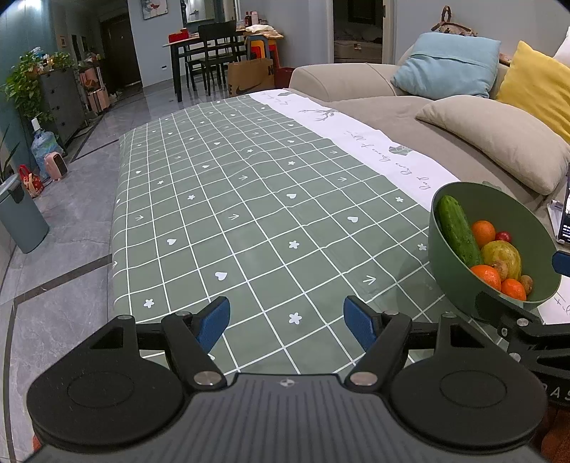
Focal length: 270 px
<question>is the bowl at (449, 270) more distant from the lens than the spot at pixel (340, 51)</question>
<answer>No</answer>
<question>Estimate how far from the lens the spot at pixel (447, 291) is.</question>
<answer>Approximately 9.8 inches</answer>
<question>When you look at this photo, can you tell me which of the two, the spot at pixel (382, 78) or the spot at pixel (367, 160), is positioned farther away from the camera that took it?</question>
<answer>The spot at pixel (382, 78)</answer>
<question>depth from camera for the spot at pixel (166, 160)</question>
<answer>Approximately 22.0 inches</answer>
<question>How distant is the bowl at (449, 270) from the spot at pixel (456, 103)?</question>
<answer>Approximately 24.4 inches</answer>
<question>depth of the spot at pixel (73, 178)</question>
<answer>Approximately 60.4 inches</answer>
